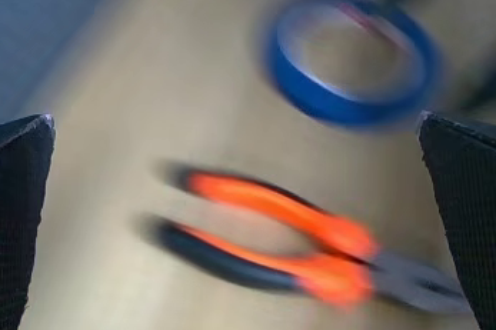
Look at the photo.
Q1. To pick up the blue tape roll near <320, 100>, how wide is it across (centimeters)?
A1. Around 10.7 cm across.

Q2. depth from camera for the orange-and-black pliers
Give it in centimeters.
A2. That's 26.5 cm.

